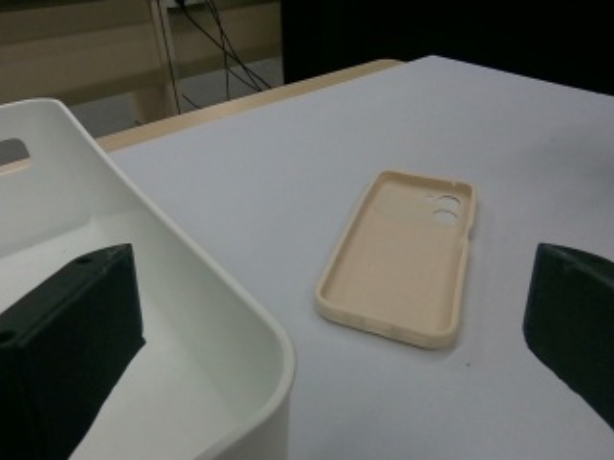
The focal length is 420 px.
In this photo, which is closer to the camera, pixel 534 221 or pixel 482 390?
pixel 482 390

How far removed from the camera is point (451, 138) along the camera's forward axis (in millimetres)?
440

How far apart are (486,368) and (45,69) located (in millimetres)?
1449

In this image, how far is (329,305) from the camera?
242mm

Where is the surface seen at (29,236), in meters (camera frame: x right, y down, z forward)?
(-0.192, 0.005, 0.283)

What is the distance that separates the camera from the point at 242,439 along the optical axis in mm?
90

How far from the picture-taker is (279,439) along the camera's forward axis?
0.339 ft

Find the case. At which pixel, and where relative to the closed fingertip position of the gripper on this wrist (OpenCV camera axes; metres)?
[401, 253], offset (0.059, 0.009, 0.178)

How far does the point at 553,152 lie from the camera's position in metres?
0.413

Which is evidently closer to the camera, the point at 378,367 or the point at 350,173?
the point at 378,367

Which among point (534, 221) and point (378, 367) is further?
point (534, 221)

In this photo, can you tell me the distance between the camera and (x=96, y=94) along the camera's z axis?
4.489 feet

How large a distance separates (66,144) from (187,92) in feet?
4.991

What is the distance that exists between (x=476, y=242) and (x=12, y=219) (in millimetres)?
321

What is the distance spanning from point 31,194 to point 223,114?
0.292m

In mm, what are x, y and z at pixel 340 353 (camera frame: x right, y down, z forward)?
(18, 67, 225)

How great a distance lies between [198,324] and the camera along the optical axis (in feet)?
0.614

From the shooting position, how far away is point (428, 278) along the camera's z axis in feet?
0.890
